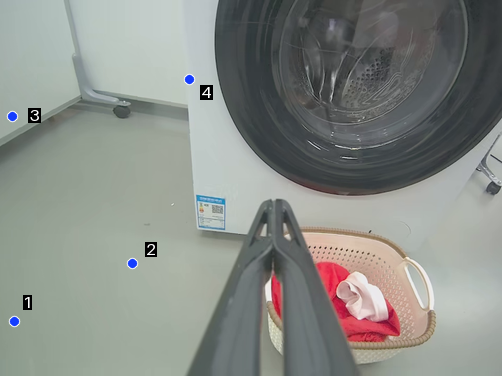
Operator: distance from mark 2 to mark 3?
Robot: ~27.2 inches
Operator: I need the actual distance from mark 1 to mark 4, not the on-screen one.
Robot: I'd say 21.4 inches.
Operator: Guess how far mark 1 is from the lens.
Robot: Roughly 18.3 inches from the viewpoint.
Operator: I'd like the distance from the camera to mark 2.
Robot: Mark 2 sits about 23.7 inches away.
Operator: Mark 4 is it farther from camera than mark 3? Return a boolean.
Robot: false
